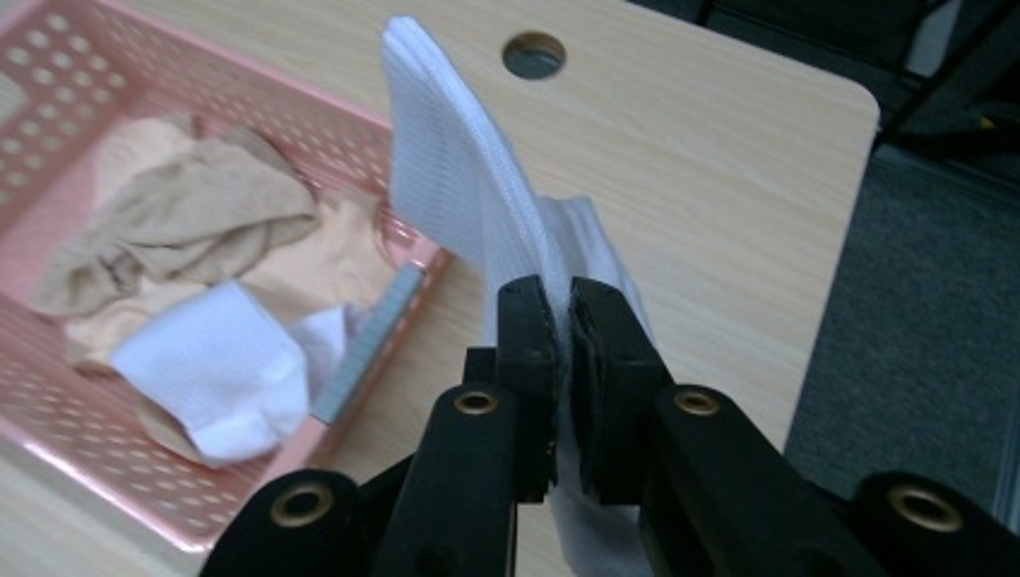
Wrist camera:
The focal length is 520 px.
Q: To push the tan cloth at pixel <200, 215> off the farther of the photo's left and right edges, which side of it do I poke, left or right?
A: left
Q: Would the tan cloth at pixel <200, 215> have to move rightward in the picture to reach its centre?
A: yes
